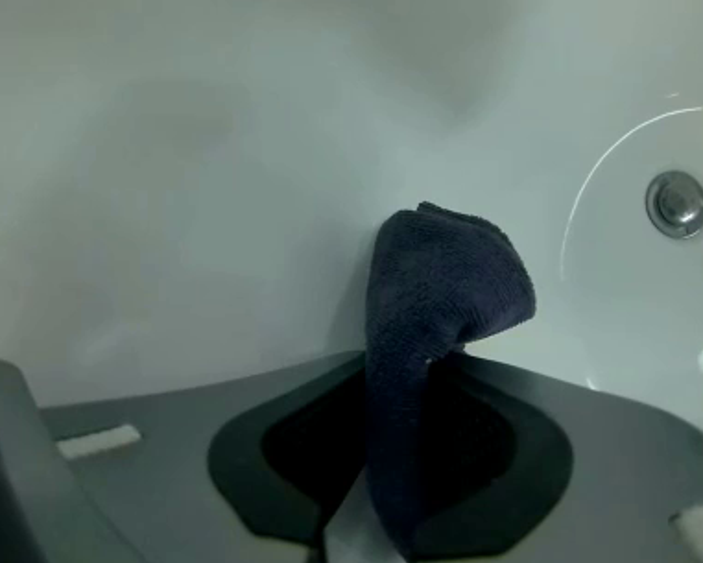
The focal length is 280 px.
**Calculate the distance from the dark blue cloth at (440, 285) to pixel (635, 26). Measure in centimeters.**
About 26.6 cm

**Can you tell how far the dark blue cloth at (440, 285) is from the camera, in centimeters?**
About 9.9 cm

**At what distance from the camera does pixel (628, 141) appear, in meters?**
About 0.153 m

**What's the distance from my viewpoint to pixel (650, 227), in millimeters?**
About 172 mm

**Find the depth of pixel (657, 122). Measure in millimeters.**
About 131 mm

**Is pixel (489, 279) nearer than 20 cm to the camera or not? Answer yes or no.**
Yes

